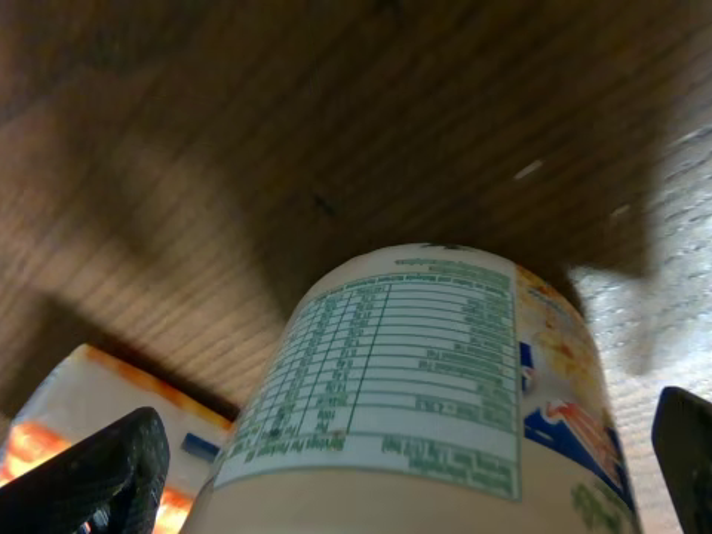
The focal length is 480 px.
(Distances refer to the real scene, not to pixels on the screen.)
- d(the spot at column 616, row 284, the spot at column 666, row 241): 0.012 m
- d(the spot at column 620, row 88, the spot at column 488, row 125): 0.021 m
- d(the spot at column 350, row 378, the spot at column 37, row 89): 0.083 m
